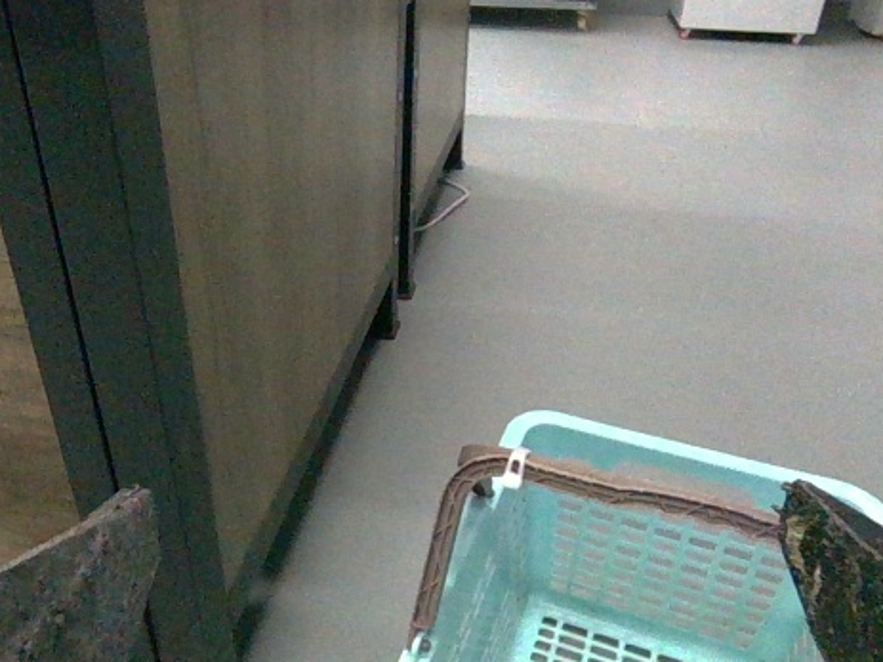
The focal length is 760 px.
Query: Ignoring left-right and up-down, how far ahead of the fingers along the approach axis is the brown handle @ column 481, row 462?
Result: Approx. 10.9in
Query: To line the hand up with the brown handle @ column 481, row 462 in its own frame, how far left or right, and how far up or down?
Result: Right: 1.9in / down: 8.4in
